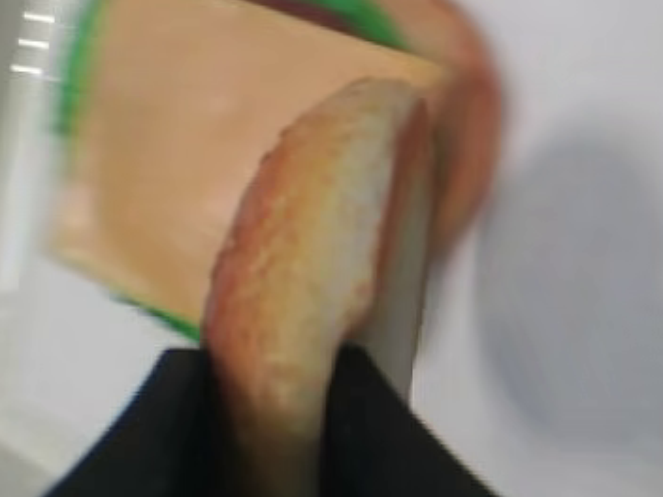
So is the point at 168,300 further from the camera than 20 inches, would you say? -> no
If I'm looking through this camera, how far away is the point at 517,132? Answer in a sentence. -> The point at 517,132 lies at roughly 10.4 inches from the camera.
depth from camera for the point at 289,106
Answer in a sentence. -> In camera coordinates, the point at 289,106 has a depth of 9.1 inches.
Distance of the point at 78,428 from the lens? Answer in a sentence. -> The camera sees the point at 78,428 at a depth of 13.0 inches.
